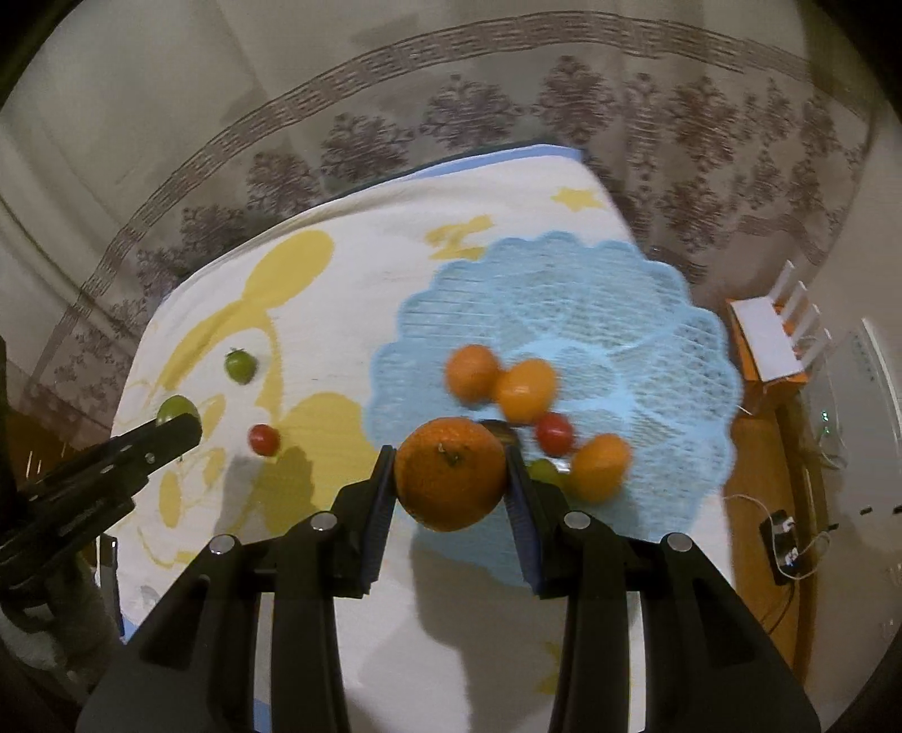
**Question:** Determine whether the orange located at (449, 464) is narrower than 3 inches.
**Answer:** yes

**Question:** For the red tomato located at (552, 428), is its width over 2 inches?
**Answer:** no

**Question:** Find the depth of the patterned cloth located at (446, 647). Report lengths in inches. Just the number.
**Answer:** 6.7

